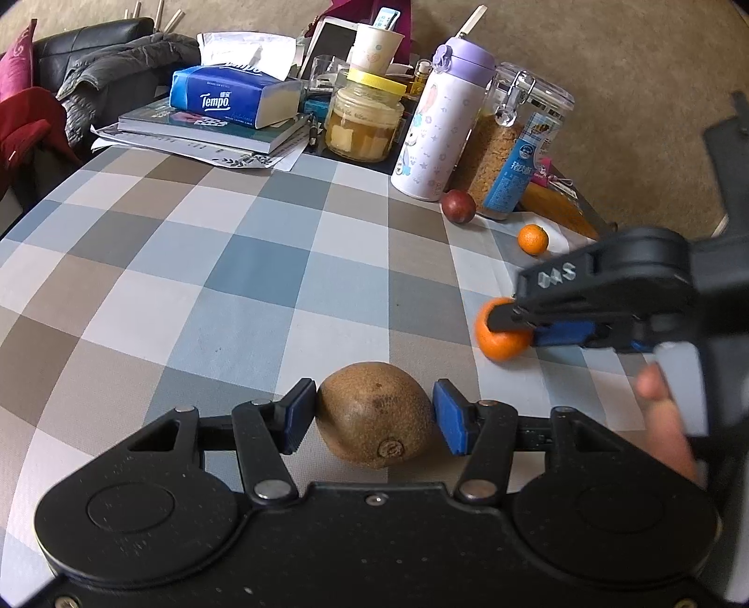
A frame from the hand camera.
Q: What is the depth value of the dark red fruit located at (458,206)? A rough figure will do.
A: 35 centimetres
Q: The checked tablecloth located at (225,281) vs the brown kiwi located at (375,414), which is nearer the lens?
A: the brown kiwi
Q: How far apart are the checked tablecloth located at (225,281) and the brown kiwi located at (375,414) in real space, point to point? A rough figure will do.
A: 15 centimetres
Q: Determine the physical width of the brown kiwi located at (375,414). A rough figure will do.
A: 5 centimetres
